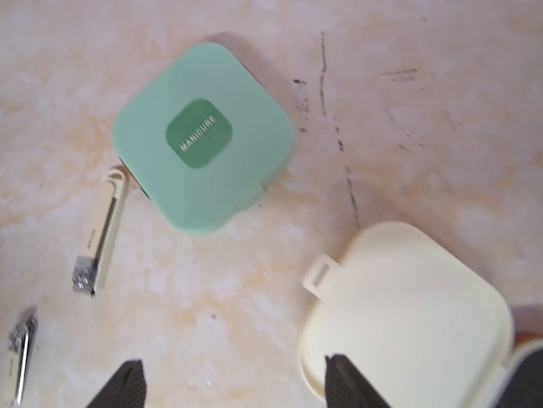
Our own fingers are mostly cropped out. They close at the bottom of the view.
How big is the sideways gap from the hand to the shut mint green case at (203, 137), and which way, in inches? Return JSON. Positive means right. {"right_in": -0.8}
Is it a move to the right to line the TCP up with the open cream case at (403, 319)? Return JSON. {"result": true}
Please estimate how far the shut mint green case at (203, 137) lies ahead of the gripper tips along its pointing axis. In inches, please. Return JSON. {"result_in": 6.2}
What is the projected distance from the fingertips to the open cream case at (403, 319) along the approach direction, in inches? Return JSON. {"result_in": 3.7}
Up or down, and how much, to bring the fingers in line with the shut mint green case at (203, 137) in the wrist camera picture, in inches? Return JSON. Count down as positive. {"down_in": -1.3}
